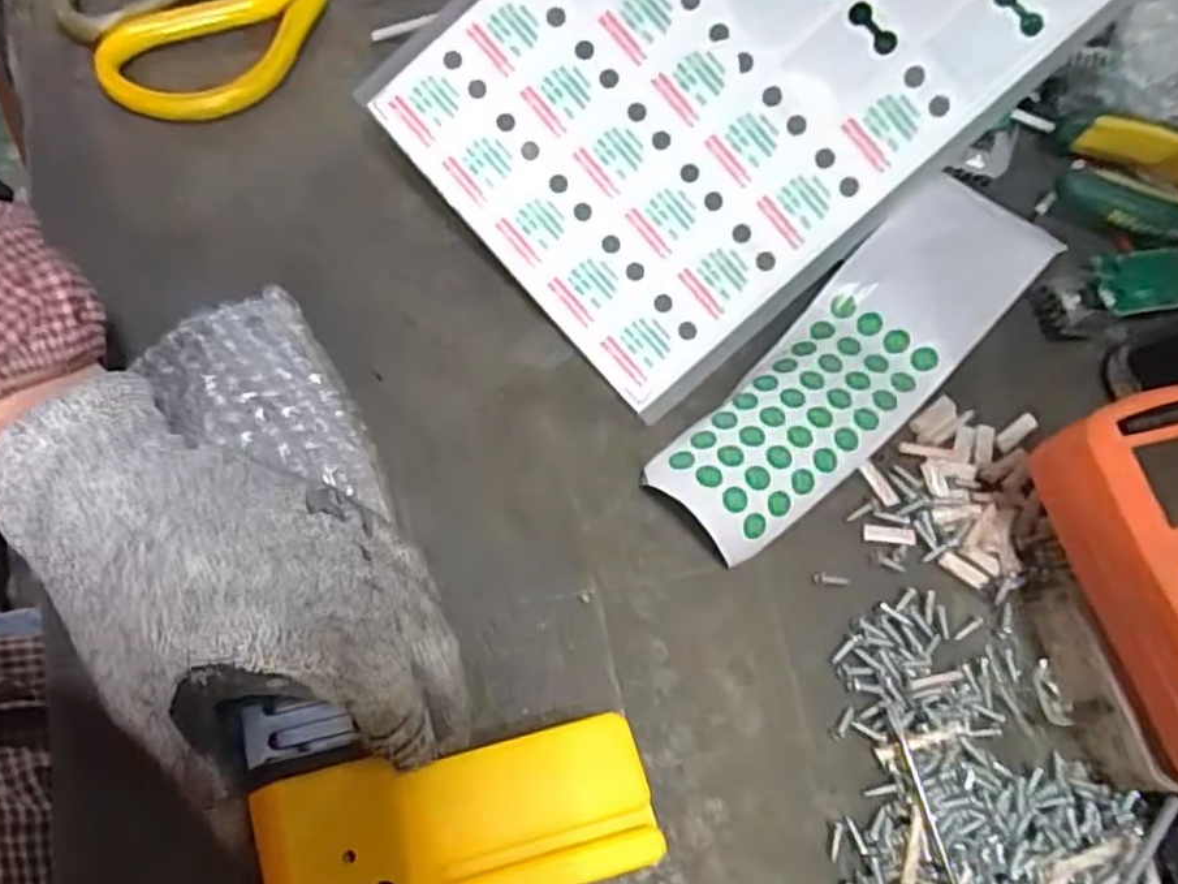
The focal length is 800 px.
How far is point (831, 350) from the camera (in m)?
0.315
